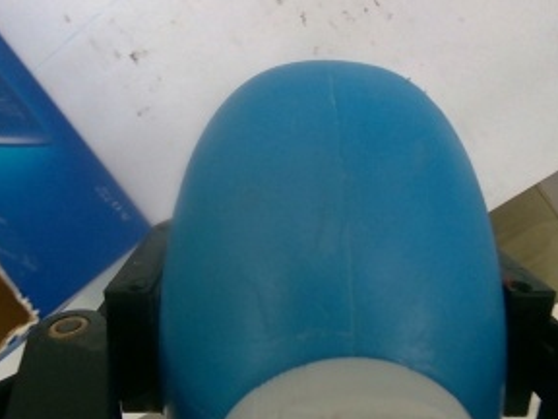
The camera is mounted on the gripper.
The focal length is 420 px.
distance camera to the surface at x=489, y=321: 7.1 centimeters.
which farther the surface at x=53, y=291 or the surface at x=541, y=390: The surface at x=53, y=291.
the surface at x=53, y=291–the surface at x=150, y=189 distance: 14.8 centimeters.
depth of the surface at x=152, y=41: 32.4 centimeters.
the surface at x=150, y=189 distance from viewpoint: 35.1 centimeters.
